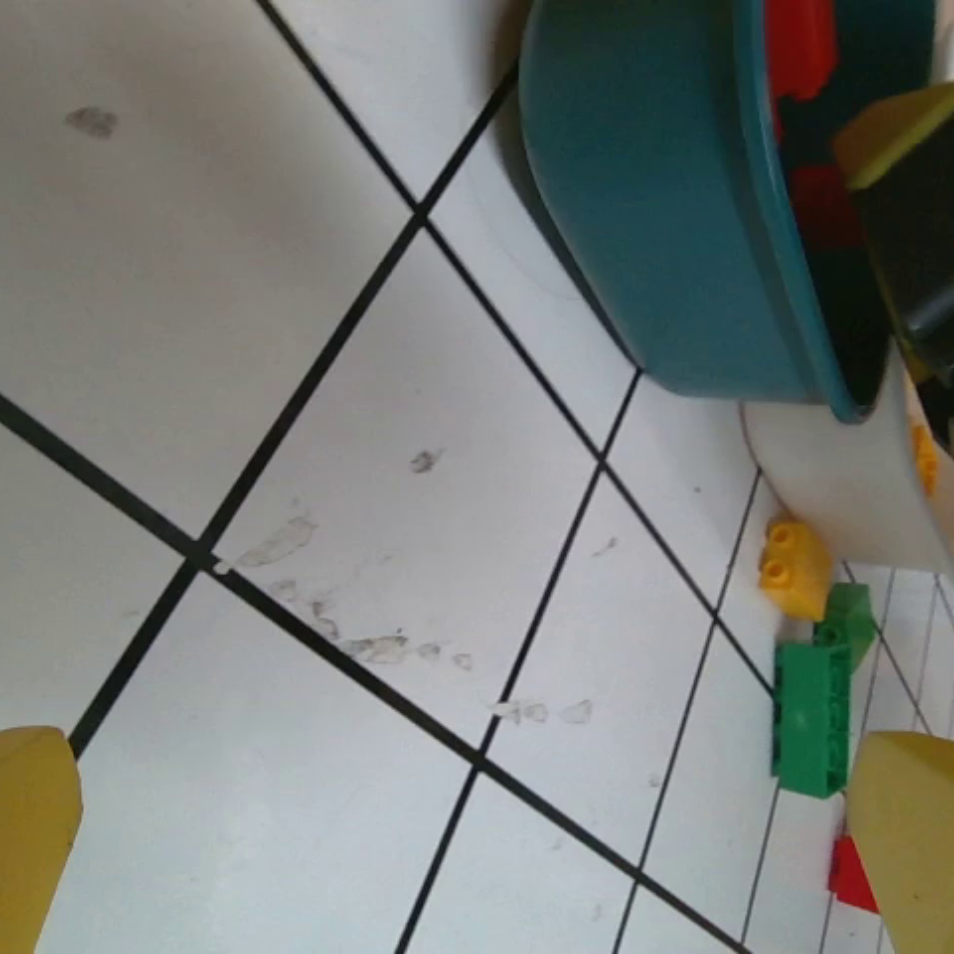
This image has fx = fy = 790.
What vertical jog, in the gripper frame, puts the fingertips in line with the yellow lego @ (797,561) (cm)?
down by 10.7 centimetres
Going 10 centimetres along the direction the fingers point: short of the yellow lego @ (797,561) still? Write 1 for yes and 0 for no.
1
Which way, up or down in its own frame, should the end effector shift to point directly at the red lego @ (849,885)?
down
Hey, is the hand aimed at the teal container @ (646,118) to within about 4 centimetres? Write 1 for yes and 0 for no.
0
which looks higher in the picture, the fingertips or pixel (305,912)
the fingertips
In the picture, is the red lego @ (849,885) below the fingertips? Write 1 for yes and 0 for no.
1
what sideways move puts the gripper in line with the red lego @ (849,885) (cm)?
right by 19.9 centimetres
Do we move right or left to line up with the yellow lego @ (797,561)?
right
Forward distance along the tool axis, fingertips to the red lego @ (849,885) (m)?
about 0.194 metres
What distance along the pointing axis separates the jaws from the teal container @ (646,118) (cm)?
about 11.8 centimetres
